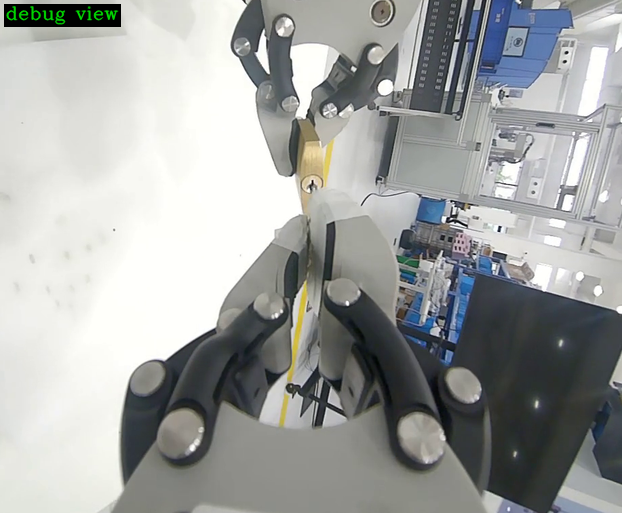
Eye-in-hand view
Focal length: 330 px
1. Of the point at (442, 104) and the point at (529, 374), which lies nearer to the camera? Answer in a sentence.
In the comparison between the point at (442, 104) and the point at (529, 374), the closer to the camera is the point at (529, 374).
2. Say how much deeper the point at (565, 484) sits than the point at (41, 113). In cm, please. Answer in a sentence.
In this image, the point at (565, 484) is behind the point at (41, 113) by roughly 243 cm.
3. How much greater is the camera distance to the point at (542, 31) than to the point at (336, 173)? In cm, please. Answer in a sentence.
Behind the point at (336, 173), at a greater camera distance, sits the point at (542, 31), by 251 cm.
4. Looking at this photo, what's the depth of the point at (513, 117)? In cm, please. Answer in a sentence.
The camera sees the point at (513, 117) at a depth of 263 cm.
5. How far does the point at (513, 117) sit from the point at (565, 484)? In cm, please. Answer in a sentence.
The real-world distance between the point at (565, 484) and the point at (513, 117) is approximately 292 cm.
